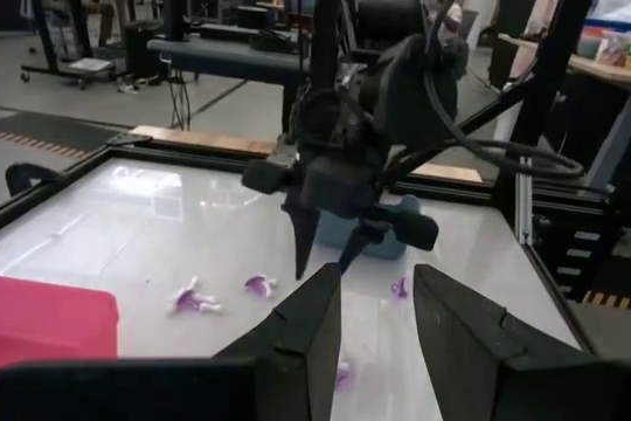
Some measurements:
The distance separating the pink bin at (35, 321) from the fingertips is 0.376 metres.
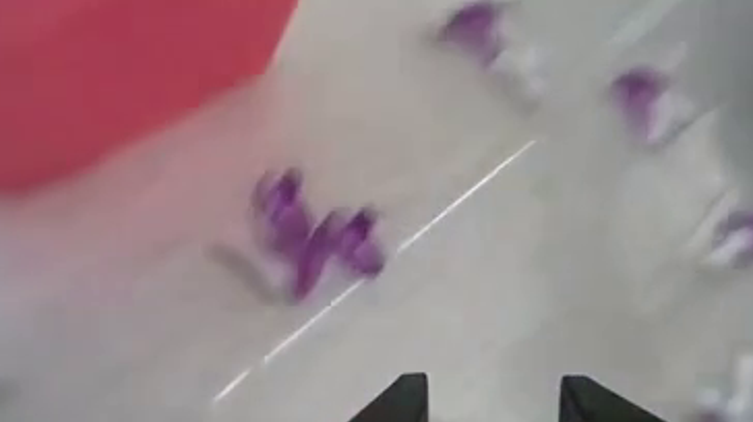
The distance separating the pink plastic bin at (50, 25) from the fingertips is 0.119 metres.
